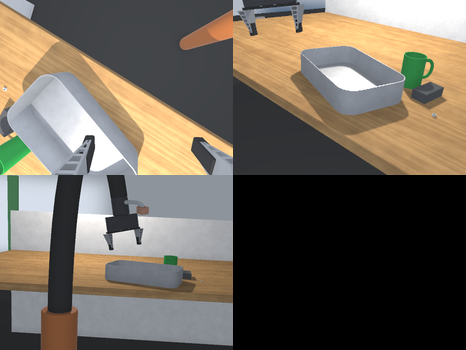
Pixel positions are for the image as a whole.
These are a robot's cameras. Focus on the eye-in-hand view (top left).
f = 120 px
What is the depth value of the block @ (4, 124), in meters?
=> 0.343 m
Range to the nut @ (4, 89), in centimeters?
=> 35.0 cm
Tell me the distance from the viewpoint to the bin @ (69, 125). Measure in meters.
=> 0.330 m
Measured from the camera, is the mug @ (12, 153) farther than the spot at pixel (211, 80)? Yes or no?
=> no
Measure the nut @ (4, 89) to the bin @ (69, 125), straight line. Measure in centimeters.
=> 22.6 cm
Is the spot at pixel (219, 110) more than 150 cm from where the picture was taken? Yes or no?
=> no
